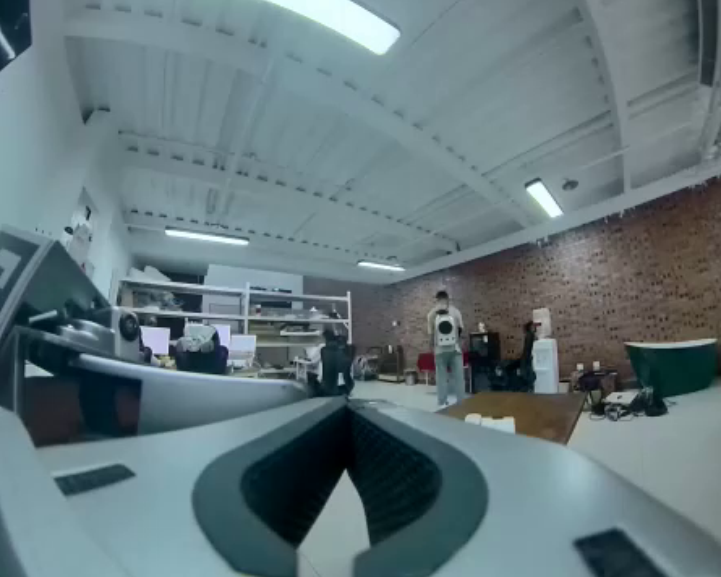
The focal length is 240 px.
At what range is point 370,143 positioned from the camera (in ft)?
6.98

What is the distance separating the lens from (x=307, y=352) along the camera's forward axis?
367.1 cm

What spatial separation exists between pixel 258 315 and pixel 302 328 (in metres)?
0.85

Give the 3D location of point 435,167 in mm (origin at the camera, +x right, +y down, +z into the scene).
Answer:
(854, -1353, 2516)

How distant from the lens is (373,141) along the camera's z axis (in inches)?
83.03

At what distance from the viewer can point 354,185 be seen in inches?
110.69

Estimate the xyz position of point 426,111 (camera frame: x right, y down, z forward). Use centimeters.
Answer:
(58.0, -149.1, 174.2)

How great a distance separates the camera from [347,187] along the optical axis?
2.84 metres

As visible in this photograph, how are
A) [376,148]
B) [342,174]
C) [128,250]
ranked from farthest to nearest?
[128,250] > [342,174] > [376,148]

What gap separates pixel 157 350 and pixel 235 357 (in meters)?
1.06

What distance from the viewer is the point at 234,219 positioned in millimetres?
3420

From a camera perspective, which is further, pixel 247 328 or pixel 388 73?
pixel 247 328

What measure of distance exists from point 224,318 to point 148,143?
8.586 feet

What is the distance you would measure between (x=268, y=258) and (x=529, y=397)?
4.36 m

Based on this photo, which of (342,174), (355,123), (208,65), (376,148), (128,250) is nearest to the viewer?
(208,65)

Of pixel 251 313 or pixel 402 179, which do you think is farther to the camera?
pixel 251 313

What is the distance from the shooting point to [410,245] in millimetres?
4745

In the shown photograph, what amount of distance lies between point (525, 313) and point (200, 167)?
4955mm

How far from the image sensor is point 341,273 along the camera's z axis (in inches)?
207.11

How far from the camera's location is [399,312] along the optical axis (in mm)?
5935

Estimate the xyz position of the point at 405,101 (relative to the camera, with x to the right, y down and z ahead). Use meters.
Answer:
(0.384, -1.505, 1.650)

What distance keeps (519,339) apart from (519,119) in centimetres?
324.8

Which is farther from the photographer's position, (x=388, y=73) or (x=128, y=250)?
(x=128, y=250)
